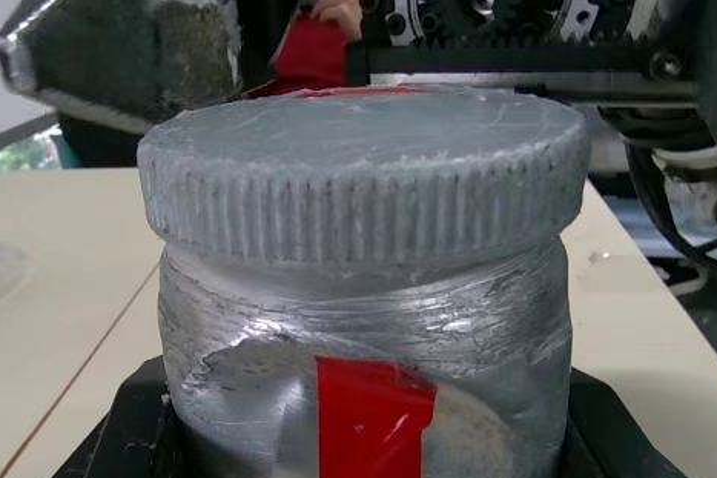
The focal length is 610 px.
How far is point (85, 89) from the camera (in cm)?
6.7
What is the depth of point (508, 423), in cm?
6.2
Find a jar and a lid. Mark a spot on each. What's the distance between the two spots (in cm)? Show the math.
Jar: pixel (364, 323), depth ≈ 5.8 cm
Lid: pixel (409, 174), depth ≈ 5.2 cm
Gap in the image plane ≈ 1.3 cm
Depth gap = 5.8 - 5.2 = 0.6 cm
Total distance = √(gap in the image plane² + depth gap²) = √(1.3² + 0.6²) = 1.4 cm
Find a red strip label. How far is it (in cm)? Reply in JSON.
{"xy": [375, 404], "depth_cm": 5.9}
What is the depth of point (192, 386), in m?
0.067
